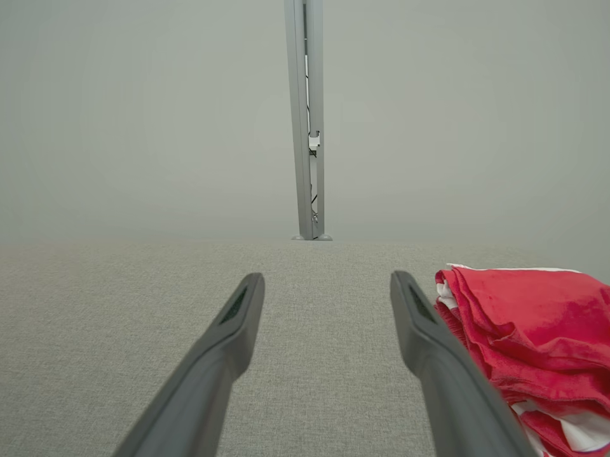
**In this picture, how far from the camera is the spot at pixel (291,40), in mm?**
Roughly 669 mm.

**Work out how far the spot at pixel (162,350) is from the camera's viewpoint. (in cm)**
Maybe 29.6 cm.

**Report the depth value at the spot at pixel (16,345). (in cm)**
Maybe 31.1 cm.

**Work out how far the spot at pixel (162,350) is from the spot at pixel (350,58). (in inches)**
Estimated: 25.4 in.

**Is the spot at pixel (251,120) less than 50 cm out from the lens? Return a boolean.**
false

